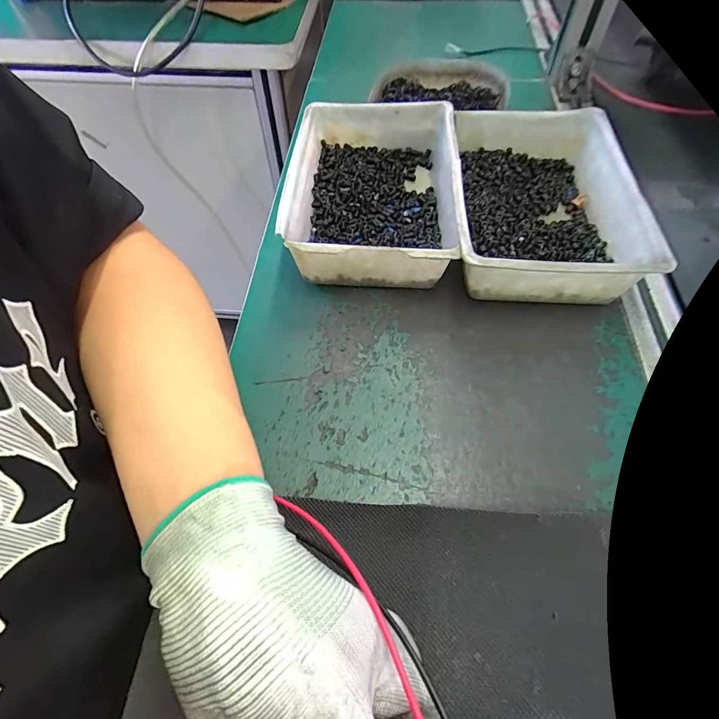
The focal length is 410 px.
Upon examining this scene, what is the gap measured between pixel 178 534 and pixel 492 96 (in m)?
0.513

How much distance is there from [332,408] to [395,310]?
97 mm

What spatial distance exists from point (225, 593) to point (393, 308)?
23.2cm

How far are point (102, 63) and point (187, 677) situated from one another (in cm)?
74.5

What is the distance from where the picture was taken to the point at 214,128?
2.289 ft

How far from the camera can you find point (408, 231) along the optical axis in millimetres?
353

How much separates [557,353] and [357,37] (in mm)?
747

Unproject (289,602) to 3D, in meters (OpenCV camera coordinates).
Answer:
(-0.025, 0.088, 0.146)

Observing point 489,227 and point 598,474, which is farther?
point 489,227

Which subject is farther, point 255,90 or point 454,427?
point 255,90

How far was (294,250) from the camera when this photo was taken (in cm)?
29.6

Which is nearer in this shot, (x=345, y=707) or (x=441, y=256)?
(x=345, y=707)

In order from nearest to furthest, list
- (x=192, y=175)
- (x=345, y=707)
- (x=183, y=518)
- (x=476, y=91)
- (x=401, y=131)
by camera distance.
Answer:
(x=345, y=707) → (x=183, y=518) → (x=401, y=131) → (x=476, y=91) → (x=192, y=175)

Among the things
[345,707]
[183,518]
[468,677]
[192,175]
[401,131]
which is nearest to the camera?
[345,707]

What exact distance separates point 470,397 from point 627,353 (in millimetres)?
121

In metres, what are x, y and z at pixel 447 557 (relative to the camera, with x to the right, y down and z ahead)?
(0.049, 0.110, 0.226)

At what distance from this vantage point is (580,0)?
17.59 inches

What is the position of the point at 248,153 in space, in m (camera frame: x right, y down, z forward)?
(-0.200, -0.370, 0.731)

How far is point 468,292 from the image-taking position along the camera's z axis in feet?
1.044

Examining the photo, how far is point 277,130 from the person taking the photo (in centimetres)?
68.8

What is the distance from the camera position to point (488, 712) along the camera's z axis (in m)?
0.193

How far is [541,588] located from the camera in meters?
0.218

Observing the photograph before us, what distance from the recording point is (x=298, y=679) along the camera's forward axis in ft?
0.437
